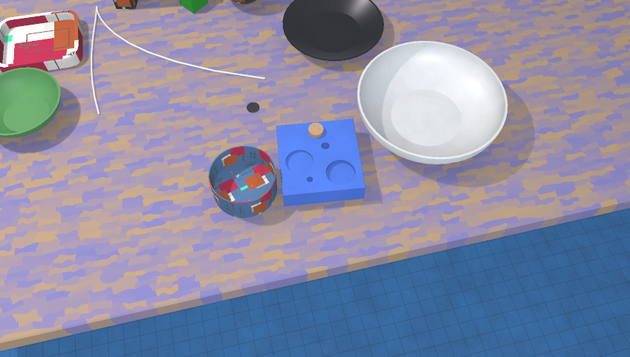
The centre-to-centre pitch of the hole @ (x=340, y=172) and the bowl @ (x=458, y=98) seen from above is 173 mm.
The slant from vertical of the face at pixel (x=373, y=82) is 46 deg.
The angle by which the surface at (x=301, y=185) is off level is 0 deg.
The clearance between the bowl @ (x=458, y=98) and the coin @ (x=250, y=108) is 151 mm.
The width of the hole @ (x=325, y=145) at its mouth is 12 mm.
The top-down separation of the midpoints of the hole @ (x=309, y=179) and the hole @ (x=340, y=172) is 43 mm.
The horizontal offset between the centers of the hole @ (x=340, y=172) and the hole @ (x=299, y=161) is 58 mm.
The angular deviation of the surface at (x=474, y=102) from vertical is 62 deg.
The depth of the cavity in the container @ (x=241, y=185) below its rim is 36 mm.
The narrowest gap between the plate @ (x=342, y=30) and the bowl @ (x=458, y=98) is 39 mm.
